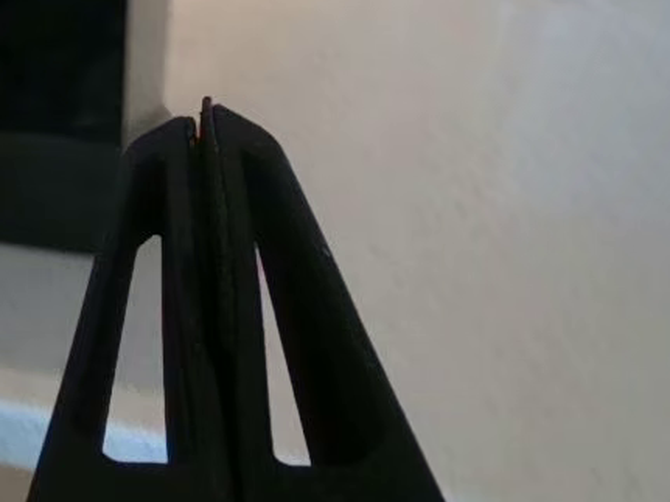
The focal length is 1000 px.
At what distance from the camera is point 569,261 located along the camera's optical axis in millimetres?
474

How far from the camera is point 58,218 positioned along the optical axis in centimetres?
41.5

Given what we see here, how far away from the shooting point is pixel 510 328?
43.9 centimetres

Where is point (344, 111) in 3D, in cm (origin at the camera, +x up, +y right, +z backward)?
(7.3, 0.2, -53.1)

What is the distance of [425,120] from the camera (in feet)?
1.758

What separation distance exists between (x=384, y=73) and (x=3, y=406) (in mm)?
290

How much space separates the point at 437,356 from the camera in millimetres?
421

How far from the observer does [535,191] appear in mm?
506

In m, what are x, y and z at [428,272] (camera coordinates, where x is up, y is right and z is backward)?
(-0.009, 0.037, -0.454)

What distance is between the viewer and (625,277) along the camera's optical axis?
47.3cm

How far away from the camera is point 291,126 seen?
0.514 metres

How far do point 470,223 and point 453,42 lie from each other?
0.502ft

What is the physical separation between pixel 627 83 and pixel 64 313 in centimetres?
34.5

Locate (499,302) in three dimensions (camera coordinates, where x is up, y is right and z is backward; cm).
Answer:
(-2.1, 6.6, -44.9)

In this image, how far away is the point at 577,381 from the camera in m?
0.424
